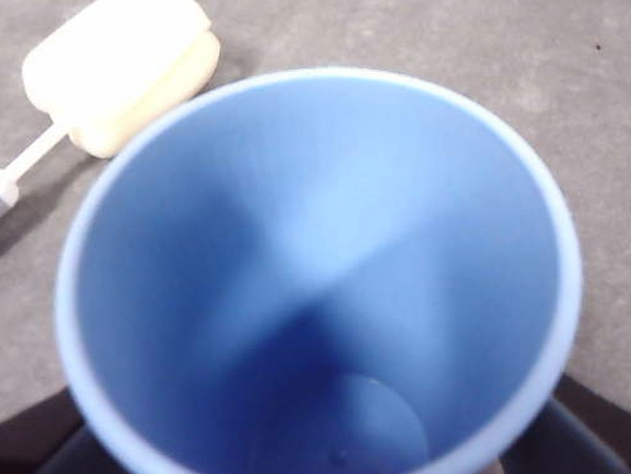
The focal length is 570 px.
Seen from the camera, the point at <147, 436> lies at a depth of 0.080 meters.
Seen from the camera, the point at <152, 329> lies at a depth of 0.105 meters.
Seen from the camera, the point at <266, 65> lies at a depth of 0.280 meters.
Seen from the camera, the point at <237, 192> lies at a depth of 0.118 meters.
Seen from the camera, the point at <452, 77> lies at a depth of 0.266 meters.
